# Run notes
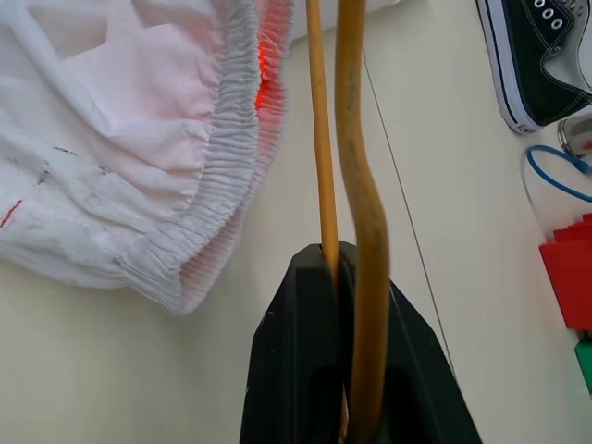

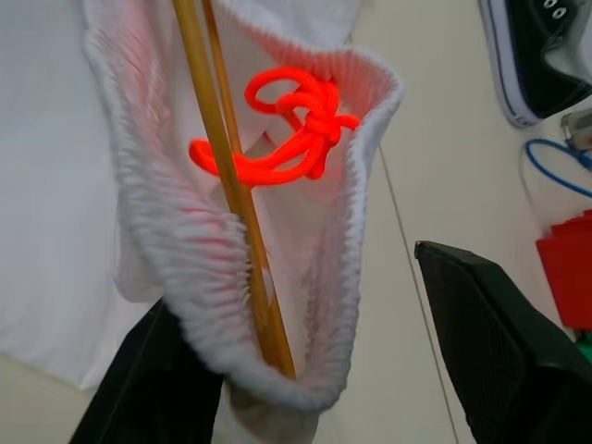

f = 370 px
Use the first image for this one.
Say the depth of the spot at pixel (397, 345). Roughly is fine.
6 centimeters
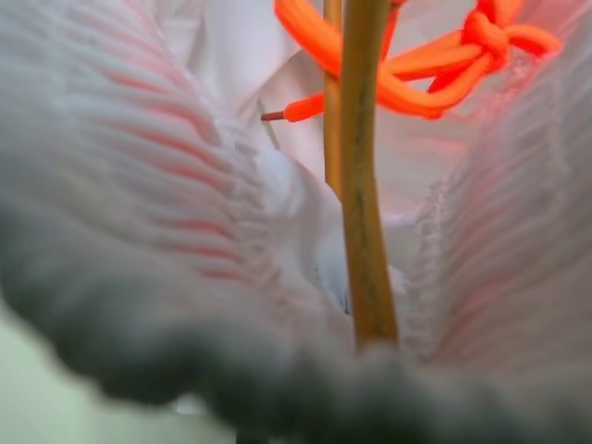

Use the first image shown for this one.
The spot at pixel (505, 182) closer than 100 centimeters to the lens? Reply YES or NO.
YES
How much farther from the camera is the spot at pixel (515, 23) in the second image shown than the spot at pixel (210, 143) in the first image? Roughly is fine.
31 centimeters
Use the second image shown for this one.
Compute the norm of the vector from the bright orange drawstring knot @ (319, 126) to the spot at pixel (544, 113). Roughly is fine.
42 centimeters
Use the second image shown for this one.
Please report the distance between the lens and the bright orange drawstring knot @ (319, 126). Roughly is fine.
10 centimeters
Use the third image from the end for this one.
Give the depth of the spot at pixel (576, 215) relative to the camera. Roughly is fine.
49 centimeters
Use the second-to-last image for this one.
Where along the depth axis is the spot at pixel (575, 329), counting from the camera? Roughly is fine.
42 centimeters
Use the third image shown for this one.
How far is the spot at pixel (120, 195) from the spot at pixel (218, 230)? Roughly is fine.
3 centimeters
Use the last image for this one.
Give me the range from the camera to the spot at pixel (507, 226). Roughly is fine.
9 centimeters
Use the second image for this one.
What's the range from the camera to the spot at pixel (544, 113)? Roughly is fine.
41 centimeters
